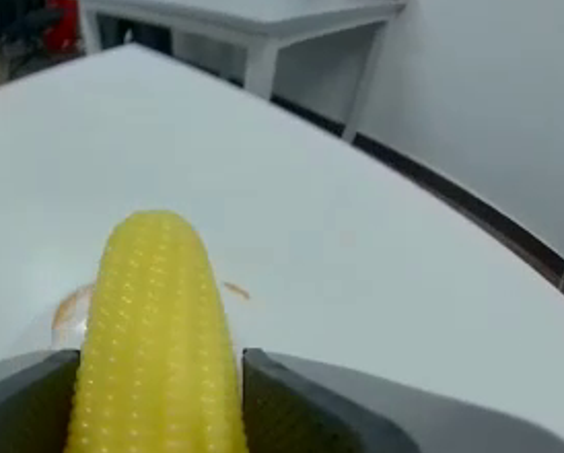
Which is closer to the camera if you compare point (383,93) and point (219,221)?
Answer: point (219,221)
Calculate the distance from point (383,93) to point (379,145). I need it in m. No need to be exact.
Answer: roughly 0.27 metres
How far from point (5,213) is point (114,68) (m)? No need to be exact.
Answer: roughly 0.26 metres
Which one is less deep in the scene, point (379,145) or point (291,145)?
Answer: point (291,145)
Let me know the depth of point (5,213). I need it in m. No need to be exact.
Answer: roughly 0.16 metres
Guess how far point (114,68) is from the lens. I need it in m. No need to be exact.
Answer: roughly 0.33 metres
